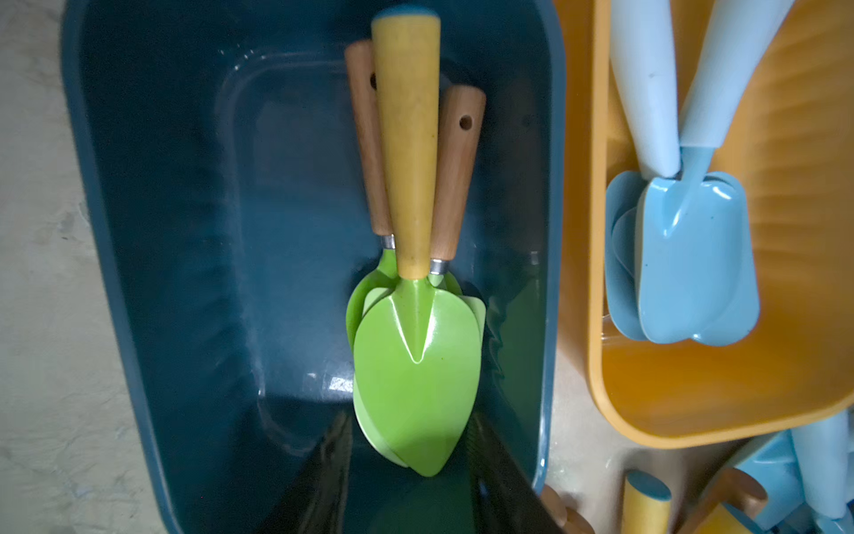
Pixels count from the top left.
- How much do I need to move up or down, in my own frame, to center the gripper on the yellow-handled green shovel located at column 409, row 161? Reply in plain English.
- 6.7 centimetres up.
- Determine if the end effector, advanced 2.2 centimetres along its pointing direction, would still be short of the dark blue storage box located at column 138, row 232. Write 1 for yes and 0 for no.
- 1
- So is the dark blue storage box located at column 138, row 232 left of the fingers, or right of them? Reply in plain English.
- My answer: left.
- Along the approach direction, how far is the yellow-handled green shovel located at column 409, row 161 past the fingertips? Reply in plain English.
- About 6.1 centimetres along the axis.
- End effector frame, image vertical: up or down toward the dark blue storage box located at column 138, row 232? Reply in plain English.
- Up in the wrist-cam view.
